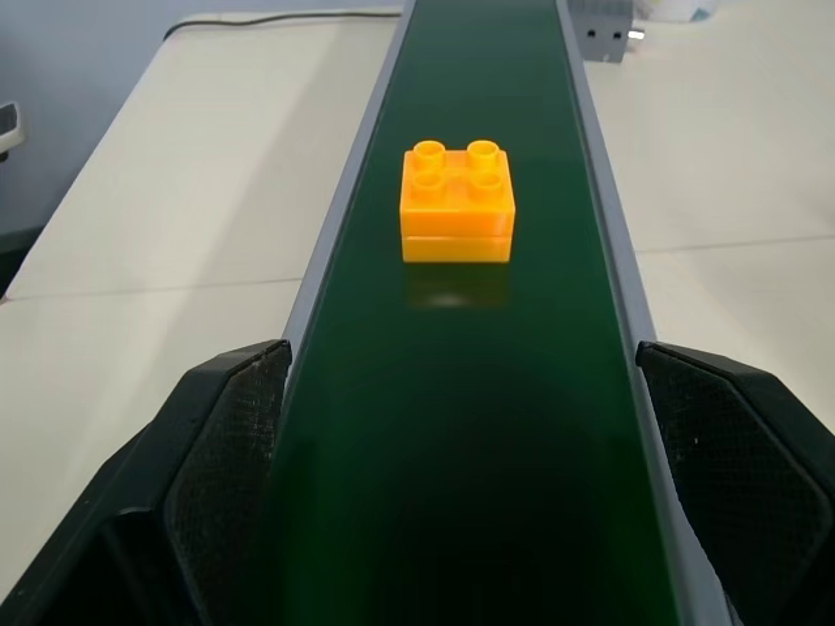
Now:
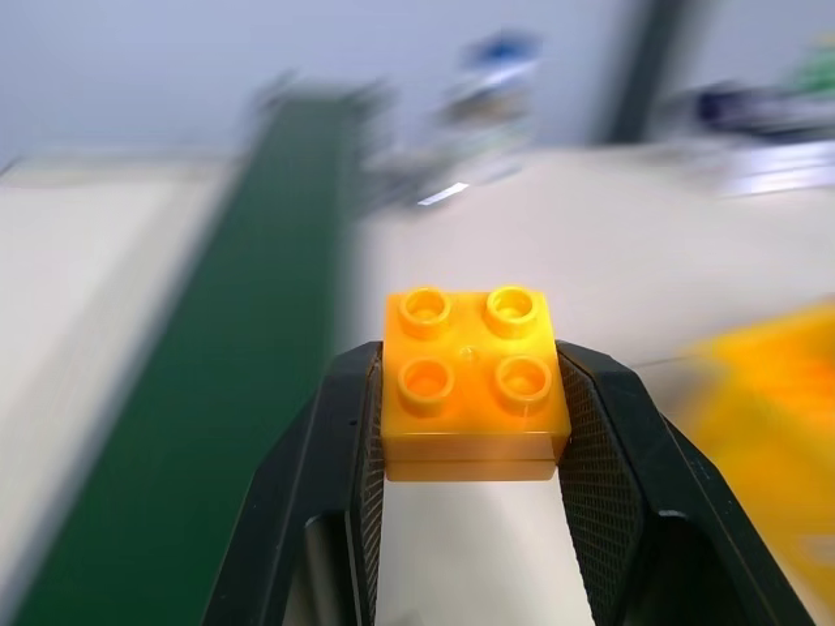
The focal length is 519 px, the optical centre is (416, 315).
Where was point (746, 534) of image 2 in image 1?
on the gripper
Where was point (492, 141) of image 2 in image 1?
out of view
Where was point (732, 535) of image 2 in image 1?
on the gripper
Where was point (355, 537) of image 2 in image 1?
on the gripper
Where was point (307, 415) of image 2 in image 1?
on the gripper
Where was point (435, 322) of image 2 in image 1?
moved
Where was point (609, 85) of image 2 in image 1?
out of view
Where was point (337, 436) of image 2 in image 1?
on the gripper
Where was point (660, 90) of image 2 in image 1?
out of view
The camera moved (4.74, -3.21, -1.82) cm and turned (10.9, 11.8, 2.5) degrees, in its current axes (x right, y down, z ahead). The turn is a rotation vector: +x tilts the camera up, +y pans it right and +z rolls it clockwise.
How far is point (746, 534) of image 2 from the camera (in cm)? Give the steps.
Same point in image 1: it moves with the camera, so can't triangulate
Depth ~ 5.9 cm
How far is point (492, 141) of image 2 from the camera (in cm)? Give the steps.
Same point in image 1: out of view, so can't triangulate
Depth ~ 52.1 cm
